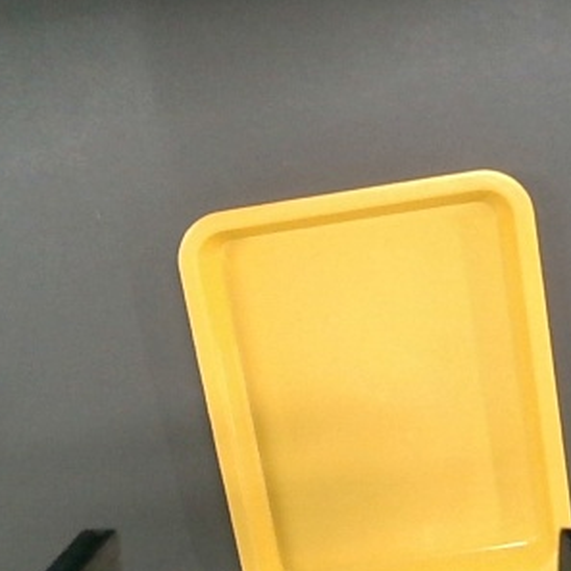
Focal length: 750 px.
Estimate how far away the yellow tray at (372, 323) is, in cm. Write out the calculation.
Actual span ≈ 26.4 cm
Edges: (212, 424), (552, 372)
Span in the image = √((552 − 212)² + (424 − 372)²) = 344 px
Depth = focal length × actual span / span in the image = 750 × 26.4 / 344 = 57.6 cm
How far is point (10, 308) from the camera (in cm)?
59.6
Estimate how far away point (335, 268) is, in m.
0.581
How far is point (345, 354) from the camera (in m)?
0.592
